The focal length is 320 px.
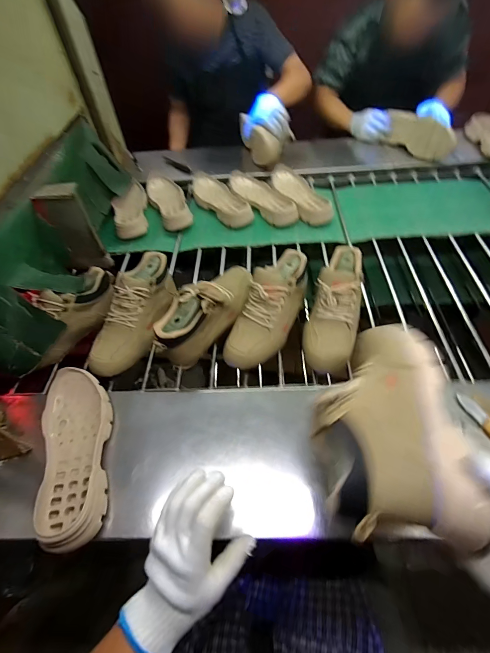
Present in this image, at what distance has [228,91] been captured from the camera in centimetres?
127.4

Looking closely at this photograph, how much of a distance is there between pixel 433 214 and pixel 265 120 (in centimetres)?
59.5

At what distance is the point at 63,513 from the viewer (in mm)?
467

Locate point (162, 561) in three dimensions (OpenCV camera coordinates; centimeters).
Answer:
(-9.5, 26.9, 36.9)

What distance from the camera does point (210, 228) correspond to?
3.191 ft

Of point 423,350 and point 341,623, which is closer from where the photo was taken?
point 423,350

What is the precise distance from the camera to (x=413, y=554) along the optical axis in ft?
3.294

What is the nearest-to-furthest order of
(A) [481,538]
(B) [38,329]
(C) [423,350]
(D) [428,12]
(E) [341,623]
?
(A) [481,538], (C) [423,350], (E) [341,623], (B) [38,329], (D) [428,12]

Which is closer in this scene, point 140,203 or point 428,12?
point 140,203

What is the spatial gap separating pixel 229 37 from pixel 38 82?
2.469 feet

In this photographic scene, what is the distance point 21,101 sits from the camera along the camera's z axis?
0.739 meters

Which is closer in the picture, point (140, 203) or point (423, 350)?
point (423, 350)

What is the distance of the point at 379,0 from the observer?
1.153 metres

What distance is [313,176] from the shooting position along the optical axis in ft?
3.682

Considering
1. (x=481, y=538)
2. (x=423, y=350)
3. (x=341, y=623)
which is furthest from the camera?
(x=341, y=623)

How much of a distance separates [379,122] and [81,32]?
38.20 inches

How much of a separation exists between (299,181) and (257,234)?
264 millimetres

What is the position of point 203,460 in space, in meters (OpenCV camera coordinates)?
(-0.068, 0.220, 0.530)

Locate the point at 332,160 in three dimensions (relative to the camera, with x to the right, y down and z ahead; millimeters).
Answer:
(327, -619, 1198)

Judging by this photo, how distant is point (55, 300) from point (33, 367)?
0.141 metres

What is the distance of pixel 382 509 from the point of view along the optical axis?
0.318 metres

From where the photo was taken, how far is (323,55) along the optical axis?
4.255 ft

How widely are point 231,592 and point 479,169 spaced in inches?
54.26
